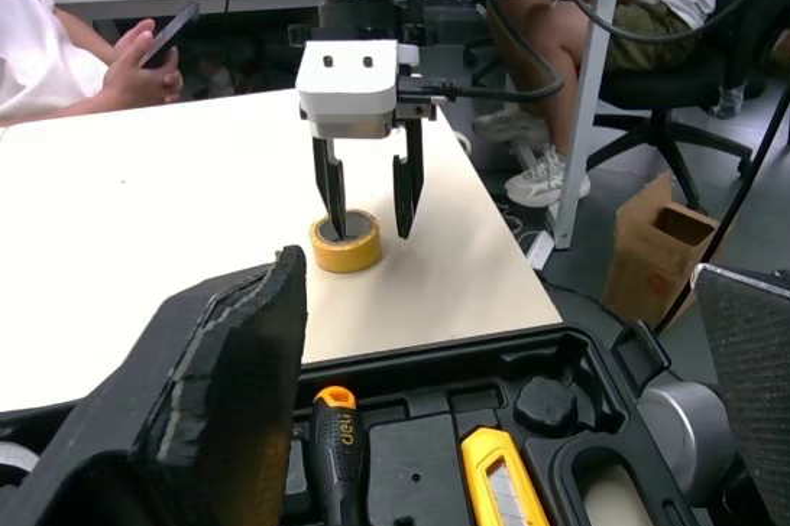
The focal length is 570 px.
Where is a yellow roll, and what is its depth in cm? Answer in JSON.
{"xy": [352, 255], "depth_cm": 39.3}
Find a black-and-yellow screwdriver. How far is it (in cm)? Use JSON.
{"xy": [339, 447], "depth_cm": 25.9}
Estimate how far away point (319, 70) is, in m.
0.272
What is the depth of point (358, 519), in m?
0.238
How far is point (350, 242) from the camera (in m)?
0.394
